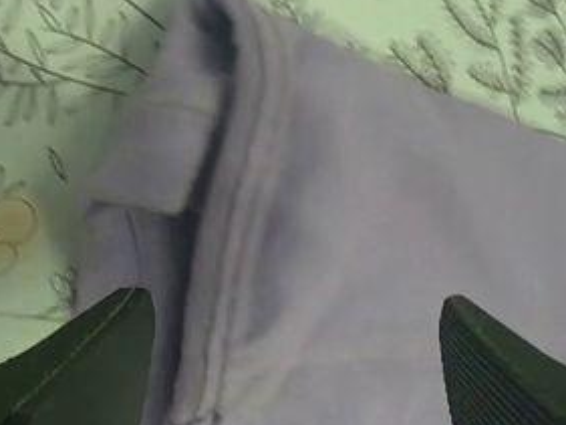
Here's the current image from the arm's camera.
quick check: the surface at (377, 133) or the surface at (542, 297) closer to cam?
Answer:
The surface at (377, 133)
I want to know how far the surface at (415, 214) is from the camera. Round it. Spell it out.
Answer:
Twenty centimetres
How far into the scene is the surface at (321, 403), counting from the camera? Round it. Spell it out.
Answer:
Twenty-one centimetres
